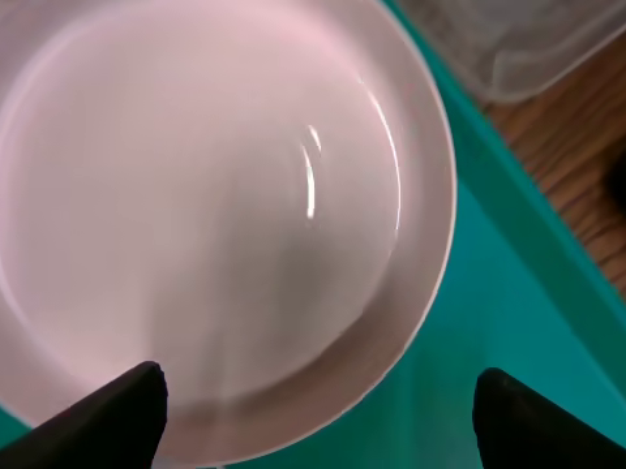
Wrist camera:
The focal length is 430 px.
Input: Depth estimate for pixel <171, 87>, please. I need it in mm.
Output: 169
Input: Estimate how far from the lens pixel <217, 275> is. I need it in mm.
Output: 164
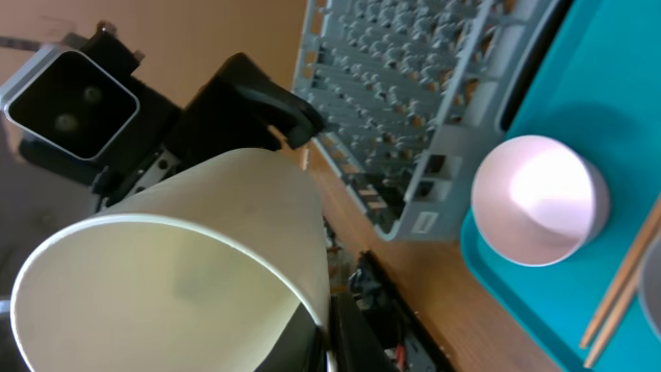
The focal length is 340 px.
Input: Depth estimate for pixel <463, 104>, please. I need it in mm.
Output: 347
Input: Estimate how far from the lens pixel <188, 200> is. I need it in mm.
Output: 74
